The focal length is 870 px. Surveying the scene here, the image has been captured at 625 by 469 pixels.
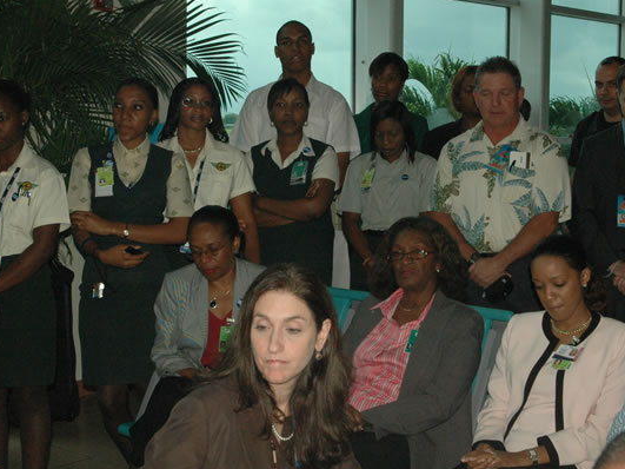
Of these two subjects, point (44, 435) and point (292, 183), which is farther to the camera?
point (292, 183)

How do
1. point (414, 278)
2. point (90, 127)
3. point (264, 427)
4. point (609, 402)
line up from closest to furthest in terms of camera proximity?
1. point (264, 427)
2. point (609, 402)
3. point (414, 278)
4. point (90, 127)

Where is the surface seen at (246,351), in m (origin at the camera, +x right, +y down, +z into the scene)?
(-0.16, 0.29, 2.16)

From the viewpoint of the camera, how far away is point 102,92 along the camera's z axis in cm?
481

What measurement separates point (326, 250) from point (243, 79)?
2072 mm

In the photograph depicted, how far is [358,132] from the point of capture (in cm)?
577

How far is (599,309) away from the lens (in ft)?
10.0

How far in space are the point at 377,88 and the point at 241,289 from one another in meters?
2.51

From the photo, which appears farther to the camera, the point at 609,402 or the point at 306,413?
the point at 609,402

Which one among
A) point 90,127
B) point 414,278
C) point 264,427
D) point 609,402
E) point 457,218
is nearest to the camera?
point 264,427

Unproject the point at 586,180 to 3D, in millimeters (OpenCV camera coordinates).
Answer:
(1268, -248, 4014)

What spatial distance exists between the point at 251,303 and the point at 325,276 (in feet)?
7.88

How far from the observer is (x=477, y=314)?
3178 mm

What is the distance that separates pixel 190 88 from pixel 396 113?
1.30 meters

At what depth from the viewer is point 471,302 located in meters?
3.96

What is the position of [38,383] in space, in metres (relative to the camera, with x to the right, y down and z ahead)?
(-1.20, 0.65, 3.79)

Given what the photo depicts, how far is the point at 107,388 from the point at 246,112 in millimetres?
2172

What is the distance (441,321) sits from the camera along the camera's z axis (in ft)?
10.4

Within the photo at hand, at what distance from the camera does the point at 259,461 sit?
2.04m

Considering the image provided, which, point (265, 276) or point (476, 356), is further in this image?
point (476, 356)

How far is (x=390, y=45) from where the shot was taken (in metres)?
7.94

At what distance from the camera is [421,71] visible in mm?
8338

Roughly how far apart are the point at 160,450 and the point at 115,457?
282 centimetres
